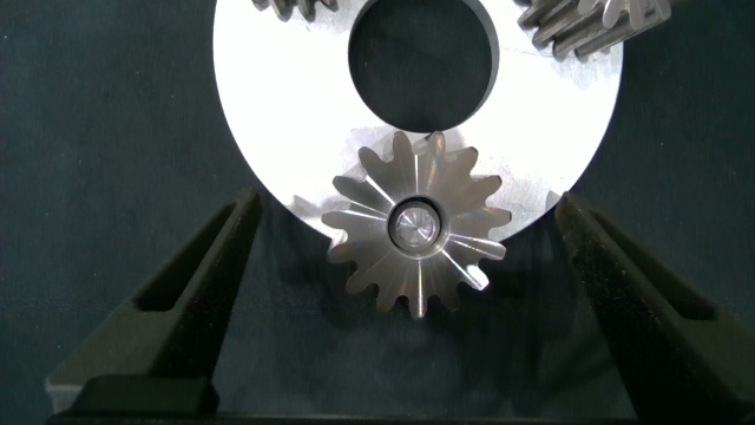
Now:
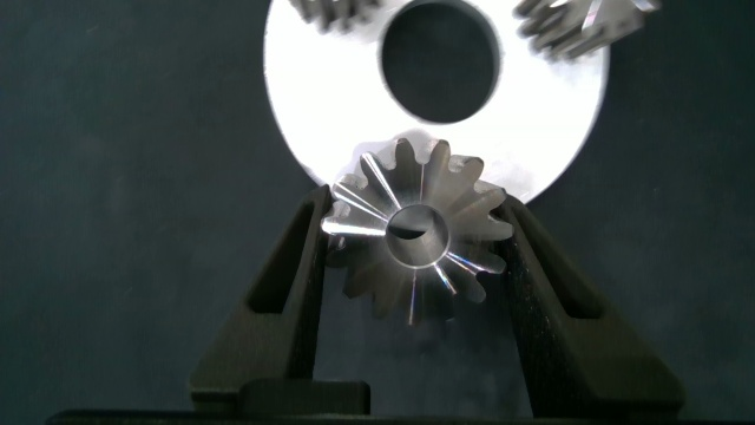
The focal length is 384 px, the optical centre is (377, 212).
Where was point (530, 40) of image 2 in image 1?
[533, 32]
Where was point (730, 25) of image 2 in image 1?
out of view
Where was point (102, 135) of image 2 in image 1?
[14, 152]
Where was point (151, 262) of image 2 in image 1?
[80, 304]
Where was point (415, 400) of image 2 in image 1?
out of view
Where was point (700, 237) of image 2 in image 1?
[737, 269]
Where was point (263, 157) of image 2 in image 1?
[212, 178]
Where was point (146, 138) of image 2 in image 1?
[70, 156]
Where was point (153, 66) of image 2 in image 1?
[76, 69]
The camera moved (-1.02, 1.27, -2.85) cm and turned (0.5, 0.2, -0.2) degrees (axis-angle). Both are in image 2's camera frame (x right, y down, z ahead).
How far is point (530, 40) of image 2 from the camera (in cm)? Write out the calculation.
Match in image 1: (533, 32)
Lens distortion: small
Corrected for the turn = (533, 32) rotated by (-0.5, -0.2, 0.2) degrees = (531, 37)
Parallax in y = 37 - 40 = -3 px, too small to triangulate
Depth: about 15.8 cm
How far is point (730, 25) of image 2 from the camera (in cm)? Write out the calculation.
Match in image 1: out of view, so can't triangulate
Depth: about 17.1 cm
